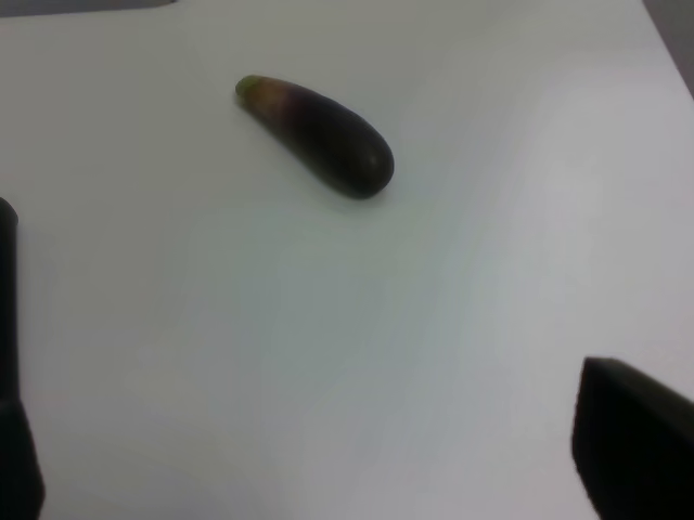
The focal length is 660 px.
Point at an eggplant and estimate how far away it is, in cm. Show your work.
Pixel: (317, 134)
Edges: (293, 155), (339, 102)
Size in the image = √((339 − 293)² + (155 − 102)²) = 70 px
Actual size ≈ 5.1 cm
Distance from the camera = focal length × actual size / size in the image = 660 × 5.1 / 70 = 48.1 cm
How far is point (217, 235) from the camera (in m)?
0.443
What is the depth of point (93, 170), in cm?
47.2
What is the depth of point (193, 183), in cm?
46.6
